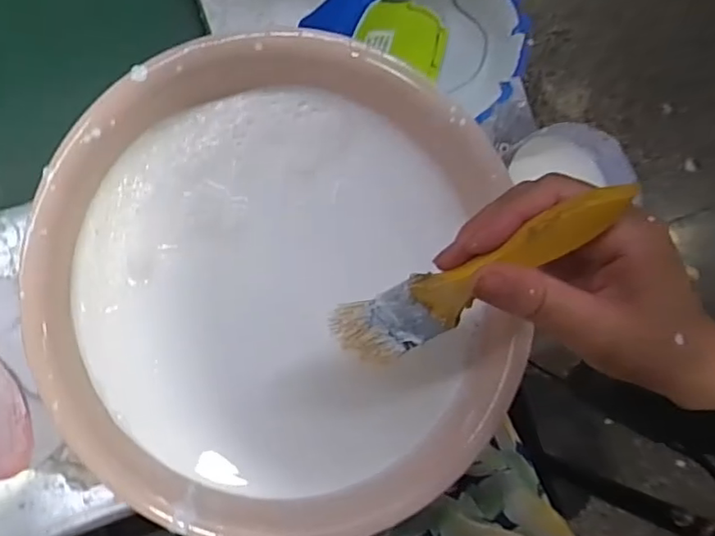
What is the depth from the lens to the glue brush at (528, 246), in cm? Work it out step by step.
Edges: (336, 336), (638, 194)
Real span across the line of sight ≈ 15.6 cm
Span in the image = √((638 − 336)² + (336 − 194)²) = 334 px
Focal length ≈ 600 px
Distance from the camera = focal length × real span / span in the image = 600 × 15.6 / 334 = 28.0 cm
